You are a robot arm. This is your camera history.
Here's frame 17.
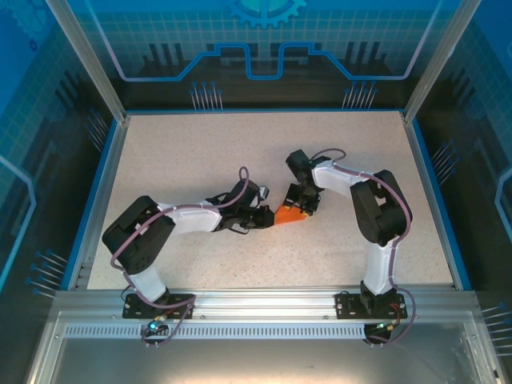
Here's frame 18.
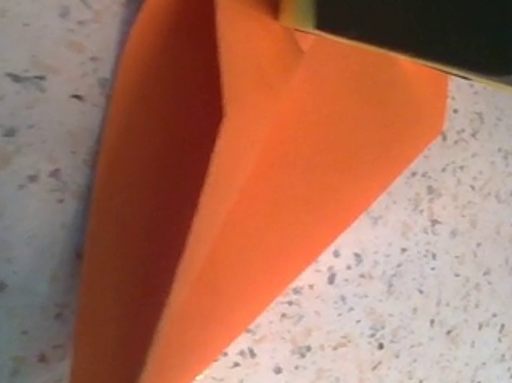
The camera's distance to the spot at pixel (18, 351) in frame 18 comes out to 10cm.
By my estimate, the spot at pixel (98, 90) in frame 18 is 11cm from the camera.
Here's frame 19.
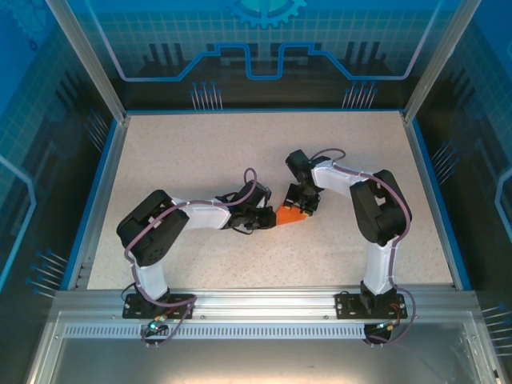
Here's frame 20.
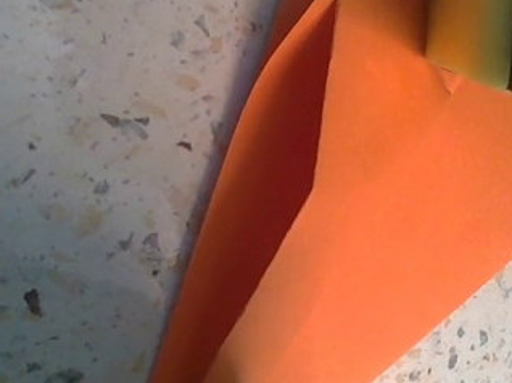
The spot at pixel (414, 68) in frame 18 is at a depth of 16cm.
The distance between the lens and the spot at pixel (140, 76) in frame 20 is 8cm.
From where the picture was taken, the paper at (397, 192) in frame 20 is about 11cm away.
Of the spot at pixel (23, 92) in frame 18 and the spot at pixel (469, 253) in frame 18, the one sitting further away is the spot at pixel (469, 253) in frame 18.
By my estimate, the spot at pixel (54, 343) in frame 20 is 8cm from the camera.
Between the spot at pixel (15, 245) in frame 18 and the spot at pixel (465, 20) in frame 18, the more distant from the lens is the spot at pixel (15, 245) in frame 18.
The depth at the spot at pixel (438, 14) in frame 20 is 10cm.
